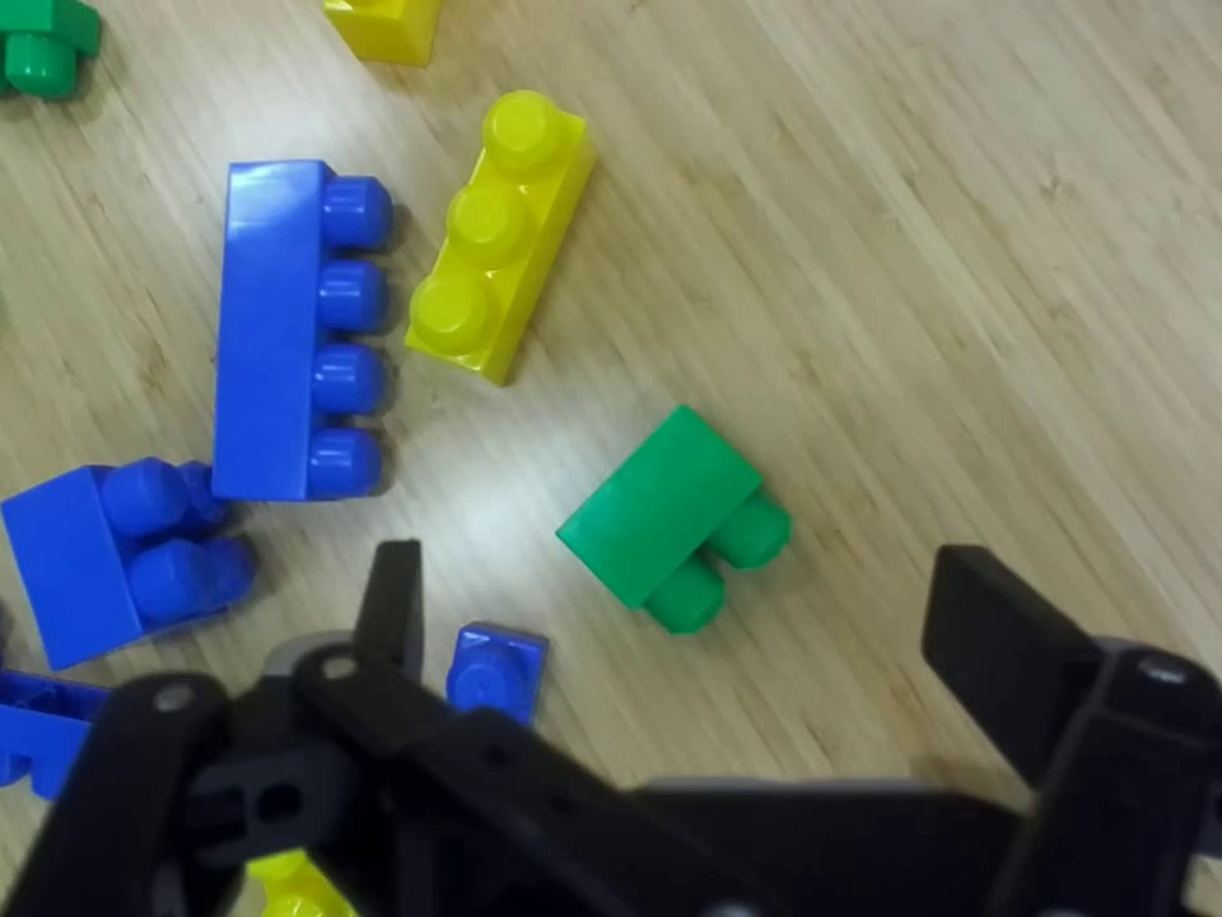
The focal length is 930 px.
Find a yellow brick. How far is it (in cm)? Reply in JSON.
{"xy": [502, 236], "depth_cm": 30.8}
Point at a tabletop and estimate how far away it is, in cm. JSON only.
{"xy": [966, 255], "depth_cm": 33.0}
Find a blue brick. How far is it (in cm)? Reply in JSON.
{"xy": [495, 674], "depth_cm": 32.3}
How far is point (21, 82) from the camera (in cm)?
37.1
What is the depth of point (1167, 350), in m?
0.318
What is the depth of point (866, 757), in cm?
33.2
